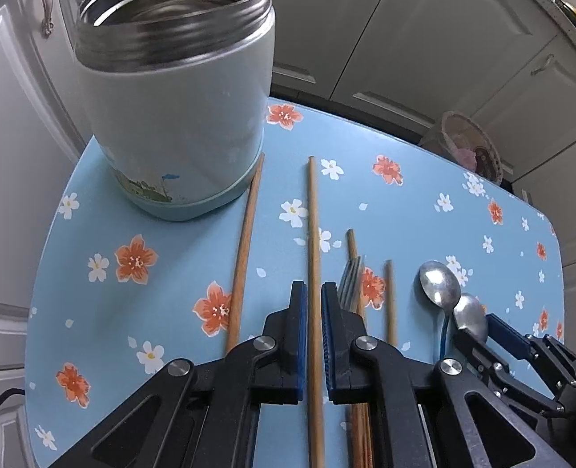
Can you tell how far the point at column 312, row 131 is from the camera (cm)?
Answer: about 20.0 cm
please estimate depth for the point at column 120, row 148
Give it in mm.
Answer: about 94 mm
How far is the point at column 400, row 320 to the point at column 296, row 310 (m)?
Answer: about 0.103 m
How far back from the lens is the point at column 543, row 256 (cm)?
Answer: about 22.9 cm
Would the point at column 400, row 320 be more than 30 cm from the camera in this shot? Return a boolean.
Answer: false
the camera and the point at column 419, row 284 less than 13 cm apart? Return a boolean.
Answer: false
